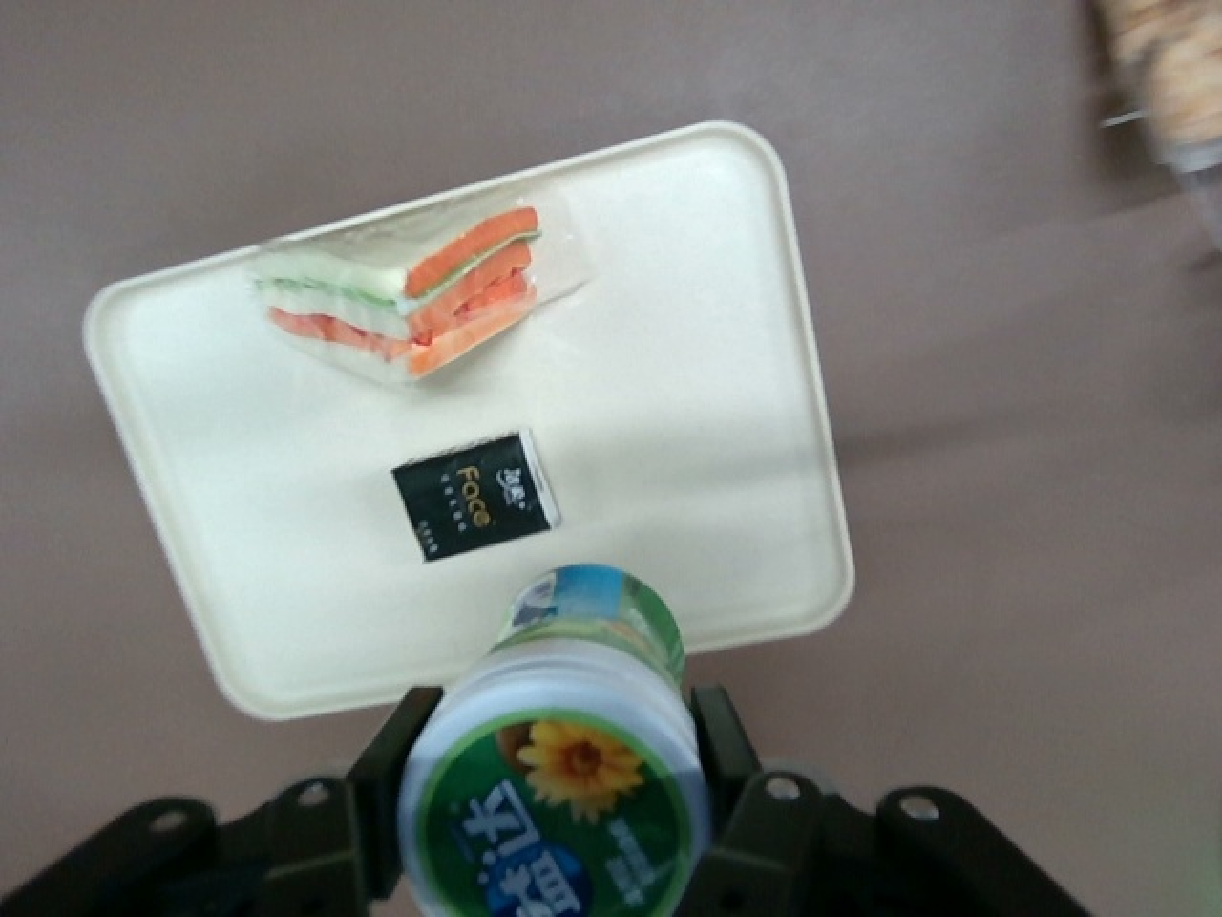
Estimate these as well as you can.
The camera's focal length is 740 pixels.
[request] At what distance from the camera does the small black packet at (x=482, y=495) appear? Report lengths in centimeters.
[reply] about 38.0 cm
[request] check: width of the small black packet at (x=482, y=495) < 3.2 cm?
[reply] no
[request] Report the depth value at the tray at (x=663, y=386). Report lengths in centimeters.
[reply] about 38.8 cm
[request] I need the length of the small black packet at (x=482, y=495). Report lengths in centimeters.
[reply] about 7.4 cm
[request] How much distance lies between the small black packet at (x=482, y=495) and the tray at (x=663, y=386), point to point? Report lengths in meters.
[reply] about 0.110 m
